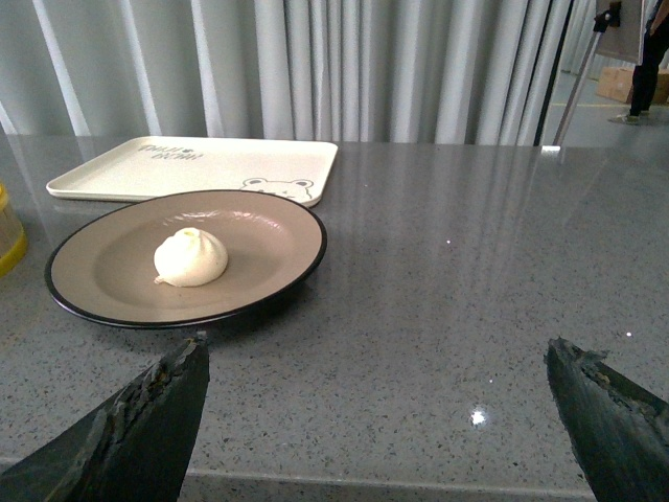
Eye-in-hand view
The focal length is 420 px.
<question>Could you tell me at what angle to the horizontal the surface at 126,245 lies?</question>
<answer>approx. 30°</answer>
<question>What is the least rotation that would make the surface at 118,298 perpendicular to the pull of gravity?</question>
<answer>approx. 28°</answer>
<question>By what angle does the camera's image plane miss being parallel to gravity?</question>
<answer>approx. 29°</answer>
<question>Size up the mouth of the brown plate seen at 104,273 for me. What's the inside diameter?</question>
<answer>approx. 8 in</answer>
